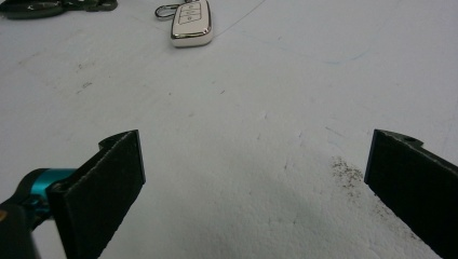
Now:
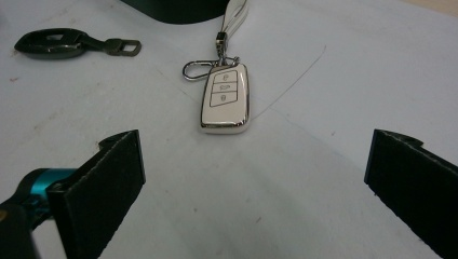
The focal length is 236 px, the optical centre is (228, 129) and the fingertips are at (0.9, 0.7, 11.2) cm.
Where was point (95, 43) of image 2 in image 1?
[75, 2]
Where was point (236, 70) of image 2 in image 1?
[199, 2]
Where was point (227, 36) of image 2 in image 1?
out of view
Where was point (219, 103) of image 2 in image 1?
[186, 21]
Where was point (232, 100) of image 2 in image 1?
[197, 19]
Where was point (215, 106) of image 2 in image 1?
[183, 23]
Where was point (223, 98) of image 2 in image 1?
[189, 18]
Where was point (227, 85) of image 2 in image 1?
[192, 11]
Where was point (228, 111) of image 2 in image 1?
[194, 26]
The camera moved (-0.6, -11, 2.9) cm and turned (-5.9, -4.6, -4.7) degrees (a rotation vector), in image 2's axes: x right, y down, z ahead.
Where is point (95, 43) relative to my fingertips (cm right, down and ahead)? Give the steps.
In image 1: (75, 2)
Lens distortion: small
Corrected for the turn = (75, 2) rotated by (5.9, 4.6, 4.7) degrees = (104, -36)
Shift in y = -36 - 43 = -79 px
Pixels from centre = -36 - 129 = -165 px
Depth = (focal length · move down - pixels from centre · move ahead) / shift = (236 · (-11) - (-165) · 2.9) / (-79) = (-2596 - (-478.5)) / (-79) = -2117.5 / (-79) = 26.8 cm
Right of the camera ≈ -15.3 cm
Down from the camera ≈ -9.8 cm
From the fingertips = (right, down, depth) - fingertips = (-15.3, -9.8, 26.8) - (0.9, 0.7, 11.2) = (-16.2, -10.5, 15.6) cm
Between the fingers? no
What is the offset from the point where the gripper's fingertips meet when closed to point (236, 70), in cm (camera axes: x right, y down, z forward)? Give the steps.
In image 1: (199, 2)
Lens distortion: small
Corrected for the turn = (199, 2) rotated by (5.9, 4.6, 4.7) degrees = (229, -32)
Shift in y = -32 - 70 = -102 px
Pixels from centre = -32 - 129 = -161 px
Depth = (focal length · move down - pixels from centre · move ahead) / shift = (236 · (-11) - (-161) · 2.9) / (-102) = (-2596 - (-466.9)) / (-102) = -2129.1 / (-102) = 20.9 cm
Right of the camera = (x - centre x) · depth / focal length = (236 - 228) · 20.9 / 236 = 0.7 cm
Down from the camera = (y - centre y) · depth / focal length = (70 - 129) · 20.9 / 236 = -5.2 cm
From the fingertips = (right, down, depth) - fingertips = (0.7, -5.2, 20.9) - (0.9, 0.7, 11.2) = (-0.2, -5.9, 9.7) cm
Between the fingers? no
